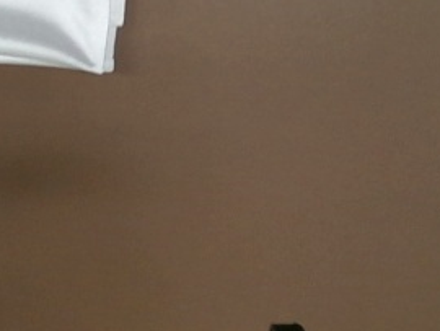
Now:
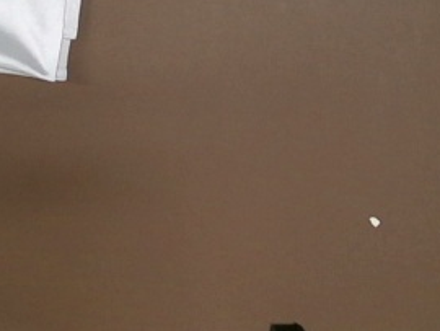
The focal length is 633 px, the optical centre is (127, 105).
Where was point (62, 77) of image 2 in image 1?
[110, 68]
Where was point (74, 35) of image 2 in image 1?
[121, 21]
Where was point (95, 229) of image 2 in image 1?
[149, 229]
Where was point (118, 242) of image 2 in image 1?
[174, 242]
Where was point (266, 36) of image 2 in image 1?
[331, 15]
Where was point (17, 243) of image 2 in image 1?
[65, 248]
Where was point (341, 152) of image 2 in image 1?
[414, 138]
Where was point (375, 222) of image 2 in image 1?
out of view
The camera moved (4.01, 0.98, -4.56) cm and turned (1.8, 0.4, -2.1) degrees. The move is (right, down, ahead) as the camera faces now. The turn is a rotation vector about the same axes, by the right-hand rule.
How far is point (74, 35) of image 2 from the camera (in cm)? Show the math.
Same point in image 1: (121, 21)
Lens distortion: small
With the camera's turn undone = (121, 21) rotated by (-1.8, -0.4, 2.1) degrees = (119, 41)
Disparity in x = 119 - 74 = 45 px
Pixels from centre = 119 - 127 = -8 px
Depth = (focal length × move right - pixels from centre × move ahead) / disparity = (633 × 4.01 - (-8) × (-4.56)) / 45 = (2538.33 - 36.48) / 45 = 2501.85 / 45 = 55.6 cm
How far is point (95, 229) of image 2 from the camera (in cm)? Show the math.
Same point in image 1: (149, 229)
Lens distortion: small
With the camera's turn undone = (149, 229) rotated by (-1.8, -0.4, 2.1) degrees = (140, 250)
Disparity in x = 140 - 95 = 45 px
Pixels from centre = 140 - 127 = 13 px
Depth = (focal length × move right - pixels from centre × move ahead) / disparity = (633 × 4.01 - 13 × (-4.56)) / 45 = (2538.33 - (-59.28)) / 45 = 2597.61 / 45 = 57.7 cm
